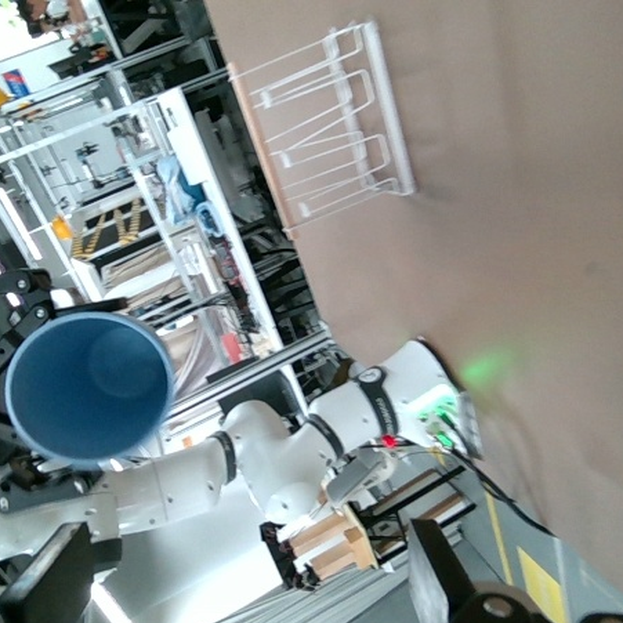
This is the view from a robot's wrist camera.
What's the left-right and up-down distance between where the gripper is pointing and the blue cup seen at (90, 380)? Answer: left by 9.6 cm, up by 1.8 cm
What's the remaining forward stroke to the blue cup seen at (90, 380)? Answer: 13.7 cm
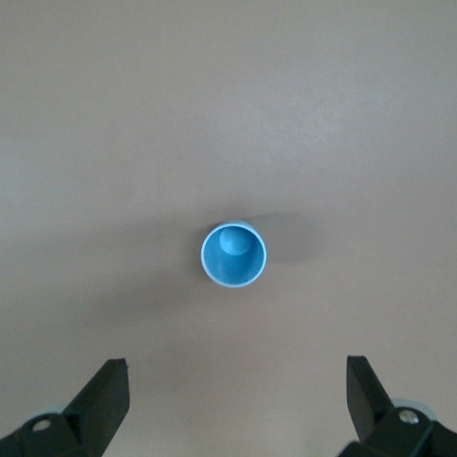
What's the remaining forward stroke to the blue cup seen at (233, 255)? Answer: 38.5 cm
